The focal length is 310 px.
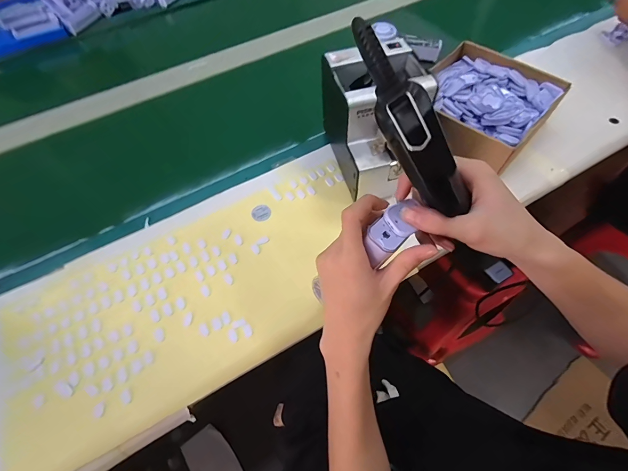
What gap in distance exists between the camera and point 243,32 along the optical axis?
1.05m

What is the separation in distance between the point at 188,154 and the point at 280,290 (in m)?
0.51

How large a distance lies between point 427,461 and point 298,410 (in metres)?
0.17

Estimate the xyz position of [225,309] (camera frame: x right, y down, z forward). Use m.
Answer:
(-0.116, 0.096, 0.408)

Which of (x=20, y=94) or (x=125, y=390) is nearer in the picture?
(x=125, y=390)

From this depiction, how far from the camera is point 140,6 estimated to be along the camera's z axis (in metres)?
0.89

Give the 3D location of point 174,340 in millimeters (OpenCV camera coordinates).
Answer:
(-174, 131, 390)

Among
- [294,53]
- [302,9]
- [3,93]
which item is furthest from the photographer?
[302,9]

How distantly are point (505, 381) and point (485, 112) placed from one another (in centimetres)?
100.9

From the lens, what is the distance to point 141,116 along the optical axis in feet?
2.29

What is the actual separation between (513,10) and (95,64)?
5.912 feet

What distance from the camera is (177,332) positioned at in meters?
0.39

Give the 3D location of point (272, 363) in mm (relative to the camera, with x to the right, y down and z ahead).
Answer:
(-62, 193, 473)

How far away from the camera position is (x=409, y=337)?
1.01 meters

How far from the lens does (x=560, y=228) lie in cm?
77.7

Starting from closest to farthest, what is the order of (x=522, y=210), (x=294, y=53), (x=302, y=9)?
(x=522, y=210), (x=294, y=53), (x=302, y=9)

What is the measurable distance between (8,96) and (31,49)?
0.16 m

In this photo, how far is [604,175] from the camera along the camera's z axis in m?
0.69

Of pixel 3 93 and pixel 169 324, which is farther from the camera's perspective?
pixel 3 93

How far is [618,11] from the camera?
0.67m

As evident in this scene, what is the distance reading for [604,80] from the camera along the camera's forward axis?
0.62m

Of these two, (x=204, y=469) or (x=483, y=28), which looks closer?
(x=204, y=469)

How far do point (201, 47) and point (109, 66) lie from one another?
0.29 m
